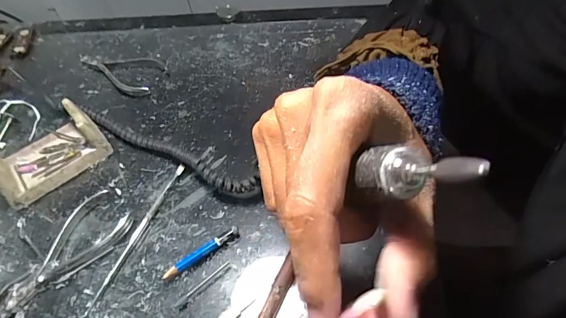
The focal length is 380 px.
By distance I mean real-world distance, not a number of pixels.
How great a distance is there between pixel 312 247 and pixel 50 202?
12.70 inches

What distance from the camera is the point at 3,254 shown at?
1.048ft

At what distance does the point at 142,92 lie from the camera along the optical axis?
1.397ft

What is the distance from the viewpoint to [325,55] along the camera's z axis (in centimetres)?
44.1

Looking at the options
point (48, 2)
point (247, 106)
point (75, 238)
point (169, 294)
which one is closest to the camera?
point (169, 294)

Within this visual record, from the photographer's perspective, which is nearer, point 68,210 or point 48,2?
point 68,210

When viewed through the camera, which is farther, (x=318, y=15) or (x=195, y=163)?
(x=318, y=15)

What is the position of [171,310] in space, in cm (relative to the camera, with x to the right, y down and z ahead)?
(-8.2, 11.2, 27.8)

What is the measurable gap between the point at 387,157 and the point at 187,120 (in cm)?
31.6

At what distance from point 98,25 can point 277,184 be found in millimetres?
495

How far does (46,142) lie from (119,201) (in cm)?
11.6

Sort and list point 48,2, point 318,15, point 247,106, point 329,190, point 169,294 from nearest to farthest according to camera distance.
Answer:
point 329,190, point 169,294, point 247,106, point 318,15, point 48,2

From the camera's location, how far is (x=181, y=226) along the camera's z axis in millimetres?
320

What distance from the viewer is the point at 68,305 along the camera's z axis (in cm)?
28.8

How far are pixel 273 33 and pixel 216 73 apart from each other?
95mm

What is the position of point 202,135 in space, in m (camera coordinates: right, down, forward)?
(-0.083, -0.024, 0.385)

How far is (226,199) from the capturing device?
1.099 ft

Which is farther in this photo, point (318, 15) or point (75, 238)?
point (318, 15)

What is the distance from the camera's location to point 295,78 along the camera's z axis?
42.1cm

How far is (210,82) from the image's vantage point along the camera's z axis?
1.415ft

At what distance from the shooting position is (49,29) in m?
0.538

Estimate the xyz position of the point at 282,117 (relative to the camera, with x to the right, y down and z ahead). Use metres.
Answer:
(0.000, -0.016, 0.143)

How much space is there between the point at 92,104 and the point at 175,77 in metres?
0.098
